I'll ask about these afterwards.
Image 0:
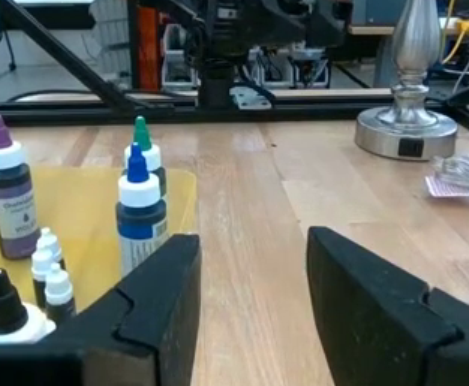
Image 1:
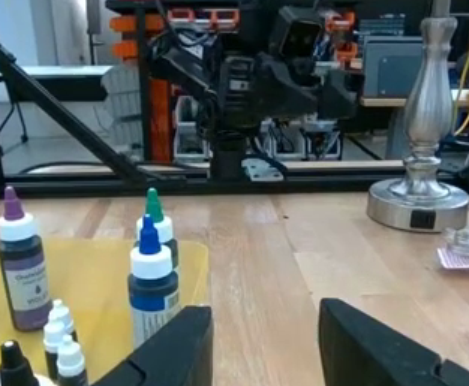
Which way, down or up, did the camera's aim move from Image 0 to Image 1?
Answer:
Up.
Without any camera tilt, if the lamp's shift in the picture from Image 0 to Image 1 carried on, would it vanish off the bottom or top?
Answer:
Bottom.
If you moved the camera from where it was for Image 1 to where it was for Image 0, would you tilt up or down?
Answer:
Down.
